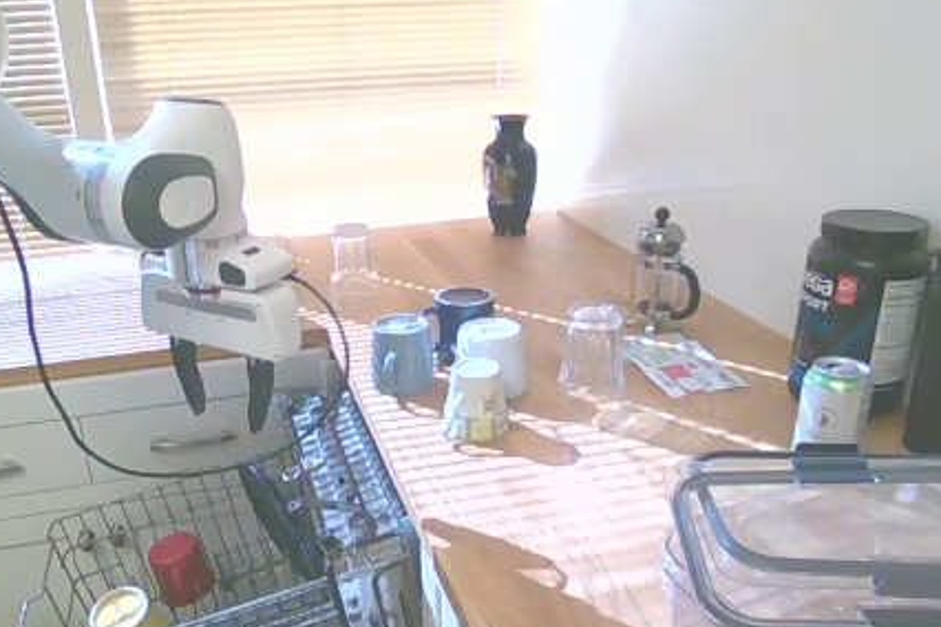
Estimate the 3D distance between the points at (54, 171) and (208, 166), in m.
0.14
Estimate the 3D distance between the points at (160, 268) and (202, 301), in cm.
6.7
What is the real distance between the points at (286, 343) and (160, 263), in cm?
18.3
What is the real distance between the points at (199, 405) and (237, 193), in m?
0.26
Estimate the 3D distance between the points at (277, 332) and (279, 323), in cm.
0.9
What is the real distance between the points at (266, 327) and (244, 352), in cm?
5.8
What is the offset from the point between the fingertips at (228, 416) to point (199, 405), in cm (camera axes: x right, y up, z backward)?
-3.5, 1.2, -1.6
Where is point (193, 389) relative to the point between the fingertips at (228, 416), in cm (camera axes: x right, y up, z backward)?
-4.0, 3.0, -0.2
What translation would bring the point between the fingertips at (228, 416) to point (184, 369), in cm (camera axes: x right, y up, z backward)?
-4.9, 5.2, 0.2
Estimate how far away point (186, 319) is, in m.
0.93
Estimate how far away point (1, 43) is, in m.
0.60
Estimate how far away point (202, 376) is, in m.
0.98
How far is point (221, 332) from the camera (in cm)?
90.4
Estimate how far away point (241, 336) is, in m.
0.89
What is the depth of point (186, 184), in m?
0.78
